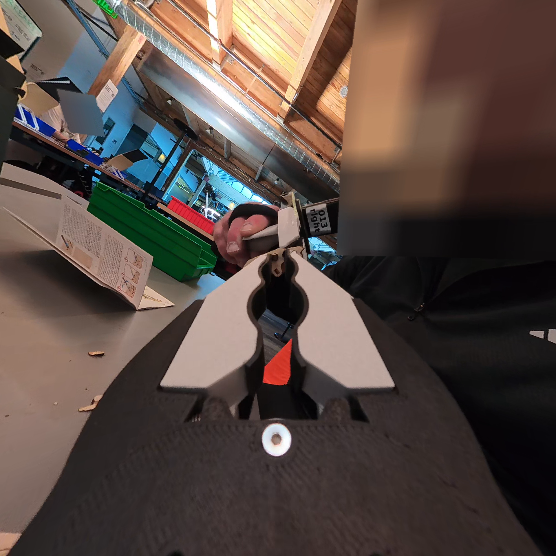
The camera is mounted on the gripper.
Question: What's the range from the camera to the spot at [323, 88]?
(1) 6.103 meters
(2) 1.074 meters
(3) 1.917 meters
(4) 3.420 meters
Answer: 4

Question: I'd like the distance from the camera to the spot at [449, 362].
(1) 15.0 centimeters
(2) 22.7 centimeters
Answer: 2

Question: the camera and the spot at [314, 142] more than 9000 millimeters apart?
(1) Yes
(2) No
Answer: 2

